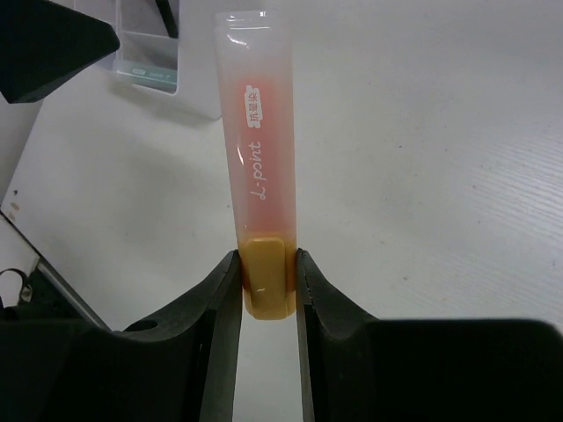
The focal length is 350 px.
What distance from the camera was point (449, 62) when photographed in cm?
29.3

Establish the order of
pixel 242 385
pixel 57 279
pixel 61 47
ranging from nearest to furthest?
pixel 61 47, pixel 242 385, pixel 57 279

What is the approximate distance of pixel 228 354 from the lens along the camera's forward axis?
0.099 metres

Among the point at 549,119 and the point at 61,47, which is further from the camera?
the point at 549,119

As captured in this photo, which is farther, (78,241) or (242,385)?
(78,241)

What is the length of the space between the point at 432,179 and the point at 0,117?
685 mm

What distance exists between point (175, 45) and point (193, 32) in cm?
2.4

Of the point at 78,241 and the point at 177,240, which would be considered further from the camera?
the point at 78,241

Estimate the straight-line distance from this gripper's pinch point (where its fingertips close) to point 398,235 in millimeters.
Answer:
175

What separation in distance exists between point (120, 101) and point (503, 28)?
1.531 ft

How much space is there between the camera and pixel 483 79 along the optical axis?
27.8cm

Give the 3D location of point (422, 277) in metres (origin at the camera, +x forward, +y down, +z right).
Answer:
(0.278, 0.051, 0.112)

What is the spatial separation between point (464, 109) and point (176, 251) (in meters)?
0.325

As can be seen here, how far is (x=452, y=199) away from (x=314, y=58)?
197 millimetres

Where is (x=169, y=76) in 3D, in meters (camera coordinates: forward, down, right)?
(0.375, -0.149, -0.124)

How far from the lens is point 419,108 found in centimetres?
29.9

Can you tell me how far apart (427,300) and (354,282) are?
60 millimetres

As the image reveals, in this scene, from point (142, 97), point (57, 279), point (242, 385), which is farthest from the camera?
point (57, 279)

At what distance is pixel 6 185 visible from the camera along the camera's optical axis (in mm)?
628

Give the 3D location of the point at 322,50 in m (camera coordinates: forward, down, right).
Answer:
(0.352, -0.166, 0.040)

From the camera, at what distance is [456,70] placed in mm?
289

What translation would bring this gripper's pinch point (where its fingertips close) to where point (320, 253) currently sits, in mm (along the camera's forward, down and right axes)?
(172, 18, 40)

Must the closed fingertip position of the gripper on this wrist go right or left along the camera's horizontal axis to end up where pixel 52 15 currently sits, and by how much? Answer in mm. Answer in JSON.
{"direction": "left", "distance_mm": 114}

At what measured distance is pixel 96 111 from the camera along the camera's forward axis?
1.706 ft

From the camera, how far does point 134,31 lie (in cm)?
37.5

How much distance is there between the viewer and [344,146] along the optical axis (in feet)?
1.069

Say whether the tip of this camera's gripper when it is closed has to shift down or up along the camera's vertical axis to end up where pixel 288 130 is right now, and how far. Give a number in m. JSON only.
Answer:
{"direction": "up", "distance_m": 0.046}
